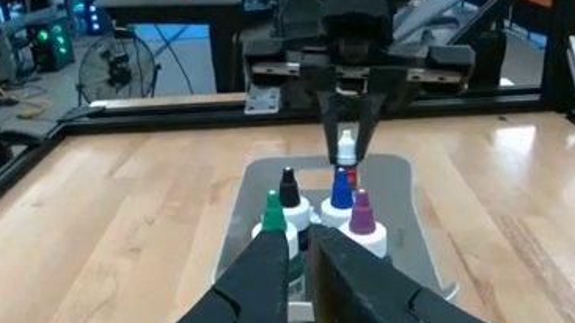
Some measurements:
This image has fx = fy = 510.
Query: How far forward until the jaws are level with the grey tray seen at (384, 170)?
1. 12.0 inches
2. 1.5 inches
3. 6.1 inches
4. 3.0 inches
Result: 1. 12.0 inches
Query: Tell me the sideways offset of the grey tray seen at (384, 170) relative to the end effector.
1. 4.2 inches to the left
2. 4.2 inches to the right
Result: 2. 4.2 inches to the right
